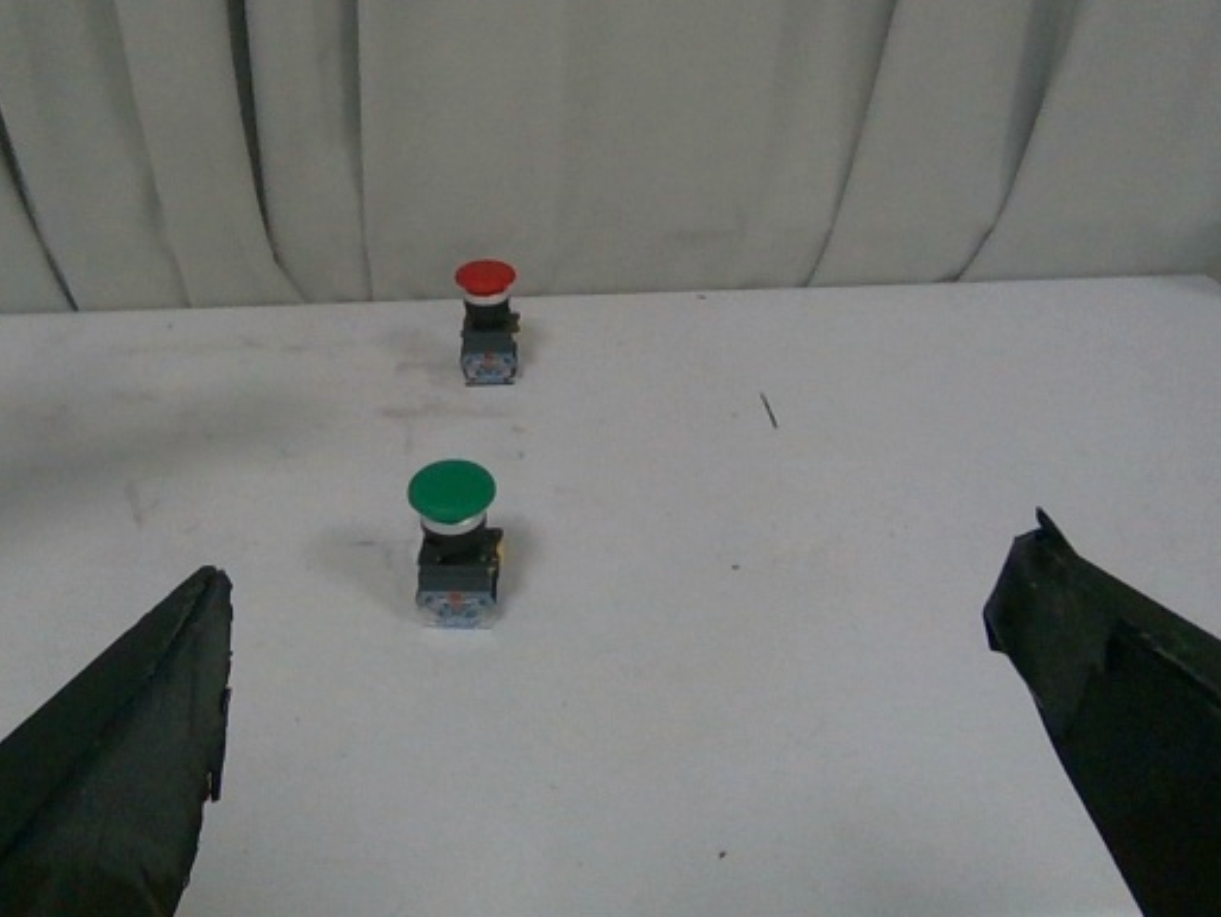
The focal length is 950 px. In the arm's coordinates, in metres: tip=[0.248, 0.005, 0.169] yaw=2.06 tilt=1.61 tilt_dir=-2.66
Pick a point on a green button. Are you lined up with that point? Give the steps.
Green button: pixel (450, 538)
Where the gripper would land, going straight down: below the picture
Gap right in the picture ≈ -0.037 m
Gap up in the picture ≈ 0.253 m
Picture right, in the arm's axes = (cos(yaw), sin(yaw)) = (cos(2.06), sin(2.06)) = (-0.470, 0.883)
Picture up, in the arm's axes = (-sin(yaw), cos(yaw)) = (-0.883, -0.470)
Move = gap right × picture right + gap up × picture up = -0.037 × (-0.470, 0.883) + 0.253 × (-0.883, -0.470) = (-0.206, -0.152) m
New position = tip + move = (0.248, 0.005) + (-0.206, -0.152) = (0.042, -0.147) m
Distance to move = √((-0.206)² + (-0.152)²) = 0.256 m
Lined up (within 0.02 m)? 0.256 ≥ 0.02, so no
